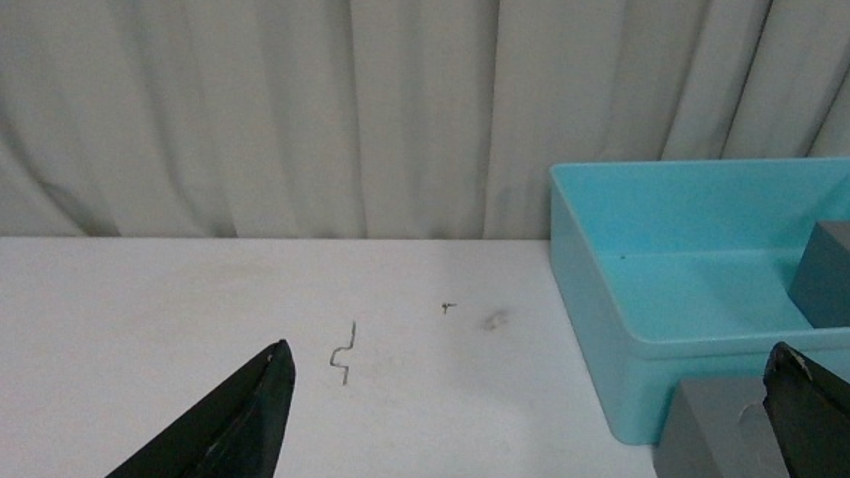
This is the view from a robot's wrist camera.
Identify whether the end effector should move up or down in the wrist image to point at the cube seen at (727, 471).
down
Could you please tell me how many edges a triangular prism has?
A triangular prism has nine edges.
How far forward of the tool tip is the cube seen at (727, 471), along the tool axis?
10.9 centimeters
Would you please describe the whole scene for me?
A white tabletop with a few dark marks on it stands in front of a pale, pleated curtain. On the right is an open turquoise container with a dark grey block inside, and another grey block sits in front of it. Two dark gripper fingers reach in from the bottom of the view.
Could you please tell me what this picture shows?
It shows a robot gripper's view of a white table with a turquoise open container and grey blocks, with a light curtain behind.
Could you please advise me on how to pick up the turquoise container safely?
Grip it firmly by its rim or opposite sides and keep it level so that nothing inside slides around.
